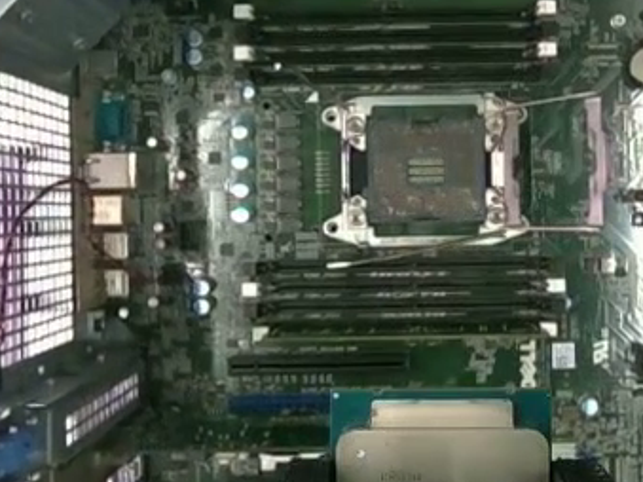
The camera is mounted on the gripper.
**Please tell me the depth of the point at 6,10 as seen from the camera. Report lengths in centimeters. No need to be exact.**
25 cm

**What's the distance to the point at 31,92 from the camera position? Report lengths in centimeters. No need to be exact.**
32 cm

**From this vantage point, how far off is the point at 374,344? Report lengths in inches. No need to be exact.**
15 in

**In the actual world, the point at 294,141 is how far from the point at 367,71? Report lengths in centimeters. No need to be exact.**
5 cm

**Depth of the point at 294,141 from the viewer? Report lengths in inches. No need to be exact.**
15 in

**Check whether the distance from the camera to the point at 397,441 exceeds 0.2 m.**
no

